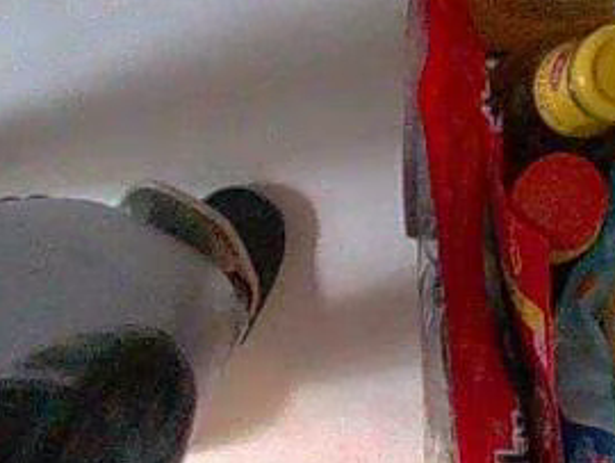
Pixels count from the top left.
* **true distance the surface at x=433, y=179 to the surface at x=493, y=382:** 3.5 in.
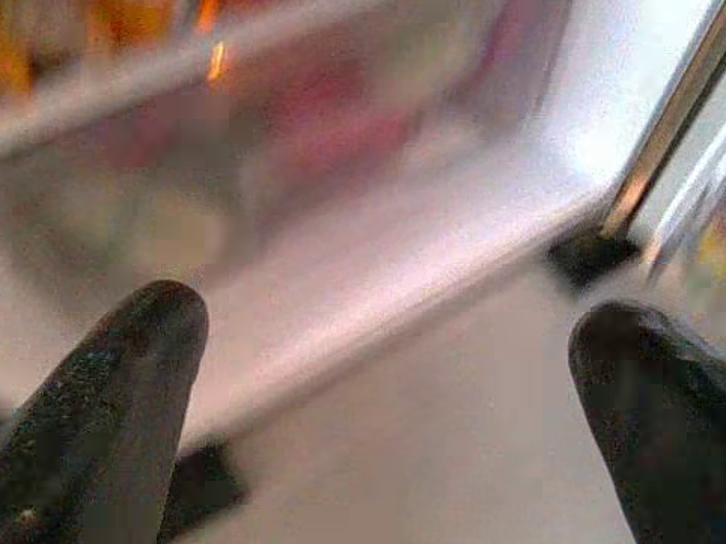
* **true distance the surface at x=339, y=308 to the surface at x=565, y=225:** 10.3 in.
